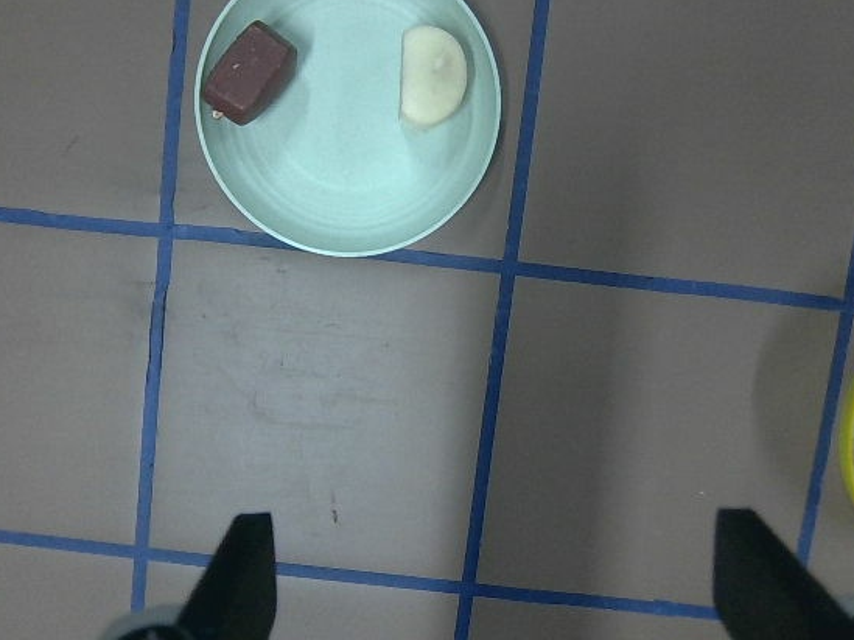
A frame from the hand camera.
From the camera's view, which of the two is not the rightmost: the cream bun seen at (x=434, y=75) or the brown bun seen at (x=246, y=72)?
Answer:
the brown bun
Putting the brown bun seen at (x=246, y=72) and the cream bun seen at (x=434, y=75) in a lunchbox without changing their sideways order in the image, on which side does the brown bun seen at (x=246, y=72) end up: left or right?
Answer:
left
